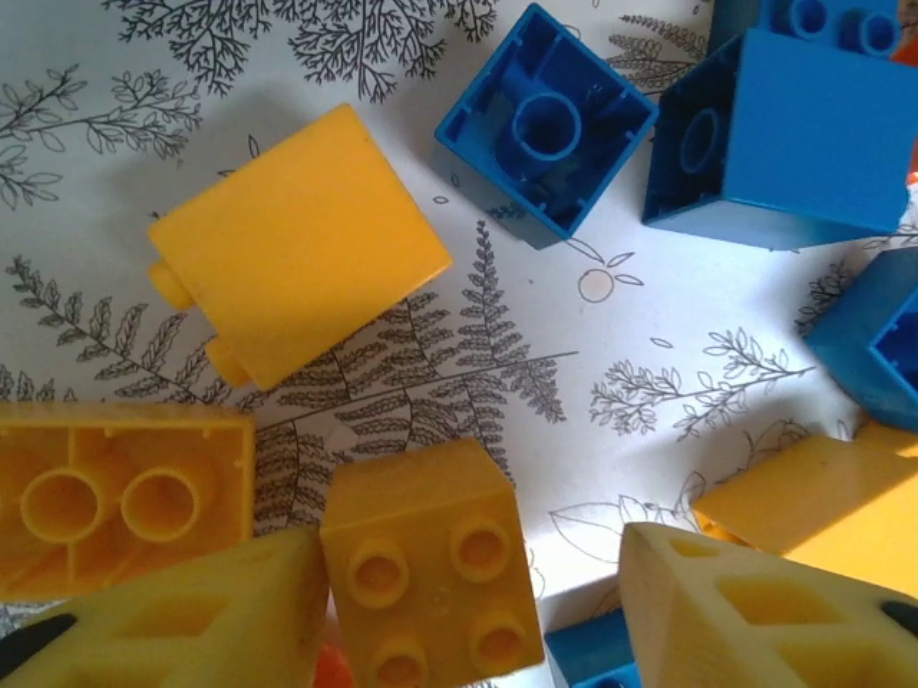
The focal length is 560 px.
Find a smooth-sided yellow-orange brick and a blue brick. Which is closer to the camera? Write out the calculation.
Smooth-sided yellow-orange brick: pixel (310, 240), depth ~ 9.0 cm
Blue brick: pixel (537, 136), depth ~ 11.2 cm
Comparison: 9.0 < 11.2
Answer: smooth-sided yellow-orange brick
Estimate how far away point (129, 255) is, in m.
0.115
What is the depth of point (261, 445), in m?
0.121
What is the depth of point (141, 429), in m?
0.103
